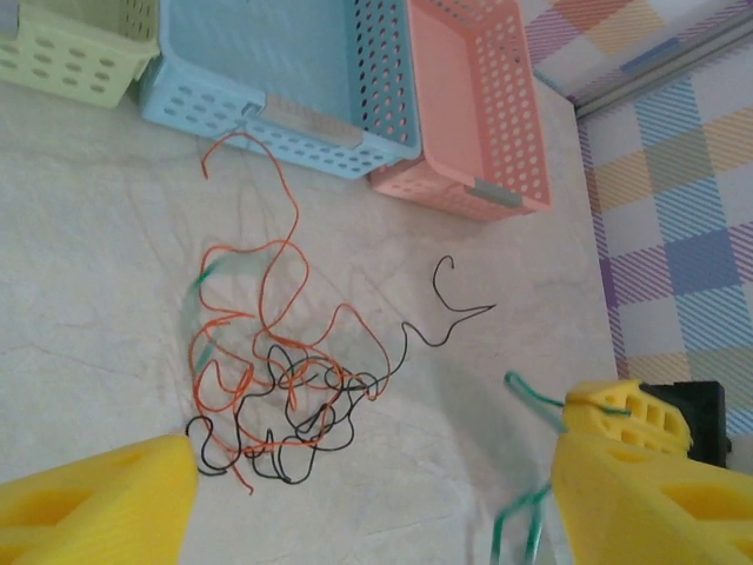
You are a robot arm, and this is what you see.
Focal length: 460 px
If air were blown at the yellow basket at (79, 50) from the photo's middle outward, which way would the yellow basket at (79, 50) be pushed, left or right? Left
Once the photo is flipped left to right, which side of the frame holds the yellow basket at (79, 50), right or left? Right
